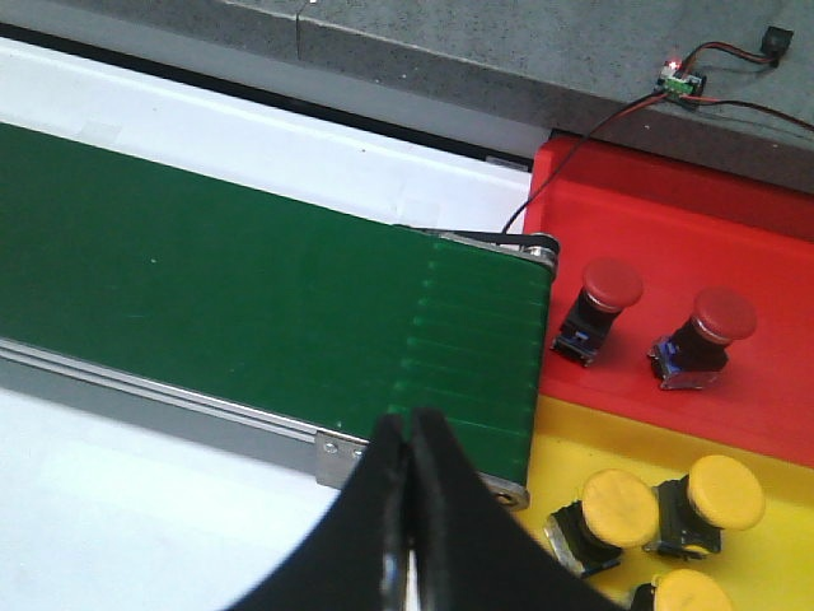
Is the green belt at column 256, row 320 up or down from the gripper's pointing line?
To aim directly at the green belt at column 256, row 320, the end effector must shift, in its own frame, down.
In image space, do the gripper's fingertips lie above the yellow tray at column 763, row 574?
Yes.
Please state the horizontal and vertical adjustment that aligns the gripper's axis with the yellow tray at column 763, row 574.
The sideways and vertical offset from the gripper's axis to the yellow tray at column 763, row 574 is 20.7 cm right and 21.4 cm down.
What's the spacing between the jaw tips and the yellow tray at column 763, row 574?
My estimate: 35.4 cm.
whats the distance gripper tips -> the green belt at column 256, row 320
The fingertips are 25.3 cm from the green belt at column 256, row 320.
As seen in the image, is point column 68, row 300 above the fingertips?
Yes.
